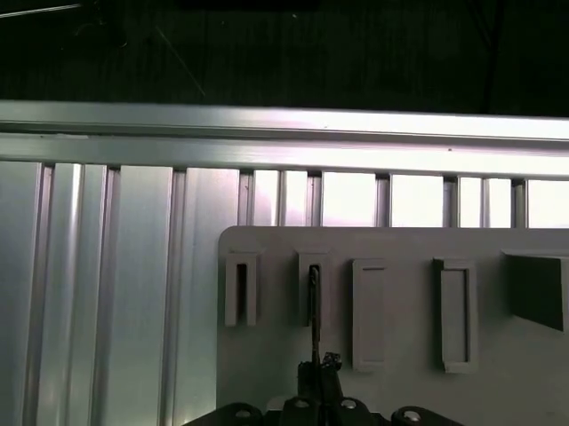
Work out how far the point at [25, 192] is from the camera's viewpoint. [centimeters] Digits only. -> 19.7
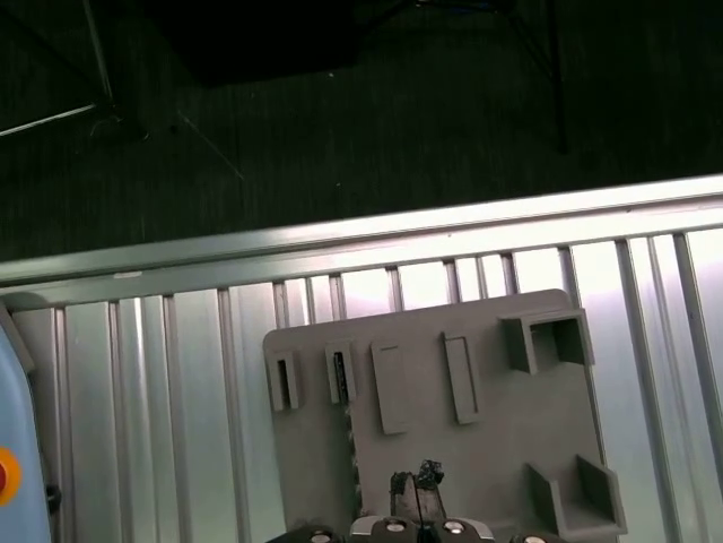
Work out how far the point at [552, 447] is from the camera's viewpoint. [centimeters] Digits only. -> 28.9
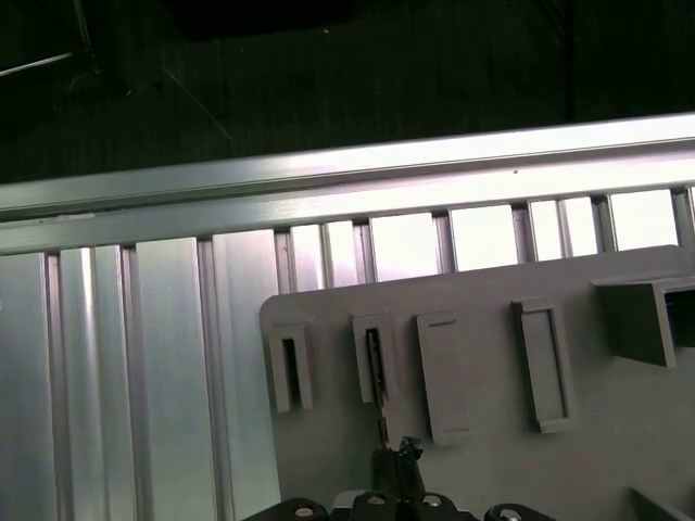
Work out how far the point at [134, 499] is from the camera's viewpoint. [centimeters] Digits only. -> 20.4
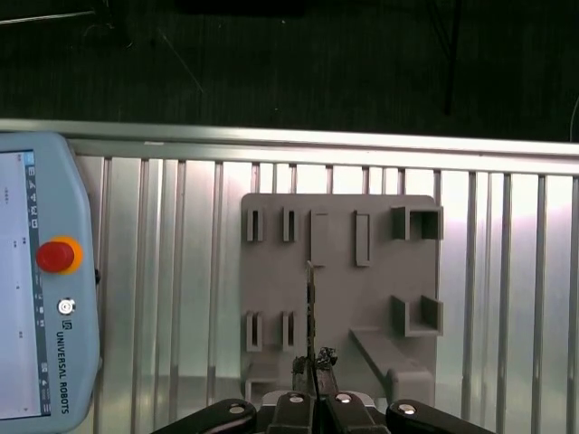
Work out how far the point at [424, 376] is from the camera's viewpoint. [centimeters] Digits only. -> 24.3
